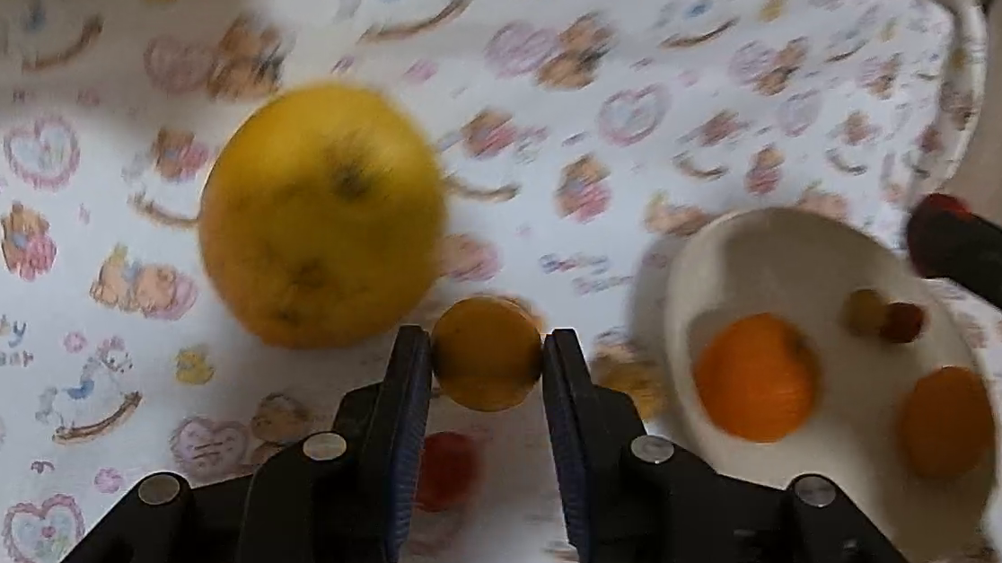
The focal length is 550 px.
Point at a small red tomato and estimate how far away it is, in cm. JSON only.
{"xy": [448, 469], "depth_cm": 16.3}
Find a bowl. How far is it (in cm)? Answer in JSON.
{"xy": [681, 285], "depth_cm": 21.4}
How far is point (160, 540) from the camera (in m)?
0.055
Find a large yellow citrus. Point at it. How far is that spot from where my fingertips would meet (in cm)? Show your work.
Where the fingertips would meet: pixel (478, 343), depth ≈ 13.1 cm
Large yellow citrus: pixel (322, 217), depth ≈ 15.2 cm
Ahead = object depth - fingertip depth = 15.2 - 13.1 = 2.1 cm
Right of the fingertips ≈ -4.4 cm
Down from the fingertips ≈ -3.0 cm
Total distance = √(ahead² + right² + down²) = √(2.1² + (-4.4)² + (-3.0)²) = 5.7 cm
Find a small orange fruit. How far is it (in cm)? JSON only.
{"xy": [486, 354], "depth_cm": 12.5}
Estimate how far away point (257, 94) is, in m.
0.194
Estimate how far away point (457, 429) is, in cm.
18.2
